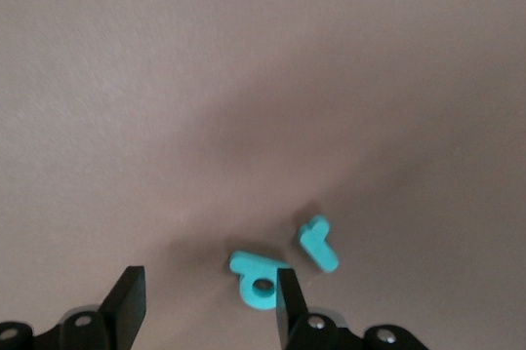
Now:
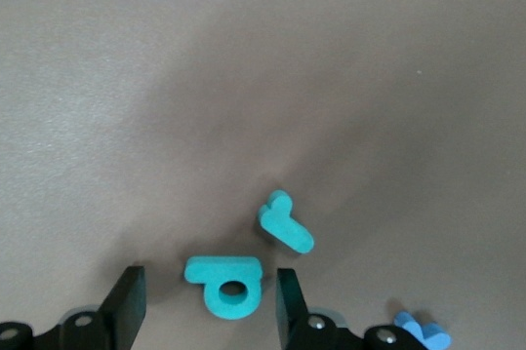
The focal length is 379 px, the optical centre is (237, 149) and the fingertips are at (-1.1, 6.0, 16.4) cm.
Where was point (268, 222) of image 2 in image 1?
[306, 240]
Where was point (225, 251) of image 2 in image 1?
[265, 253]
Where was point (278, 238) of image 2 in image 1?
[310, 254]
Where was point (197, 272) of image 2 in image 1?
[240, 265]
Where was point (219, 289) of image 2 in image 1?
[253, 282]
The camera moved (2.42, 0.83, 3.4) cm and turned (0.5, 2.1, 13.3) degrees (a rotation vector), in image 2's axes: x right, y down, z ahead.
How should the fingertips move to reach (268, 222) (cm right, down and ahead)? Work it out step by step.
Match in image 1: (306, 240)
Lens distortion: small
Without the rotation = (306, 240) rotated by (-0.5, -2.1, -13.3) degrees = (311, 226)
Shift in x = 311 - 268 = 43 px
Pixels from centre = 311 - 237 = 74 px
Depth = (focal length * move right - pixels from centre * move ahead) / shift = (379 * 2.42 - 74 * 3.4) / 43 = (917.18 - 251.6) / 43 = 665.58 / 43 = 15.5 cm
Right of the camera = (x - centre x) * depth / focal length = (268 - 237) * 15.5 / 379 = 1.3 cm
Down from the camera = (y - centre y) * depth / focal length = (222 - 149) * 15.5 / 379 = 3.0 cm
From the fingertips = (right, down, depth) - fingertips = (1.3, 3.0, 15.5) - (-1.1, 6.0, 16.4) = (2.4, -3.0, -0.9) cm
Is that point where the fingertips would close? no
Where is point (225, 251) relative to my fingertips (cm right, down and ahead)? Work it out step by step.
Match in image 1: (265, 253)
Lens distortion: small
Without the rotation = (265, 253) rotated by (-0.5, -2.1, -13.3) degrees = (275, 249)
Shift in x = 275 - 225 = 50 px
Pixels from centre = 275 - 237 = 38 px
Depth = (focal length * move right - pixels from centre * move ahead) / shift = (379 * 2.42 - 38 * 3.4) / 50 = (917.18 - 129.2) / 50 = 787.98 / 50 = 15.8 cm
Right of the camera = (x - centre x) * depth / focal length = (225 - 237) * 15.8 / 379 = -0.5 cm
Down from the camera = (y - centre y) * depth / focal length = (251 - 149) * 15.8 / 379 = 4.3 cm
From the fingertips = (right, down, depth) - fingertips = (-0.5, 4.3, 15.8) - (-1.1, 6.0, 16.4) = (0.6, -1.7, -0.6) cm
Is that point where the fingertips would close? maybe
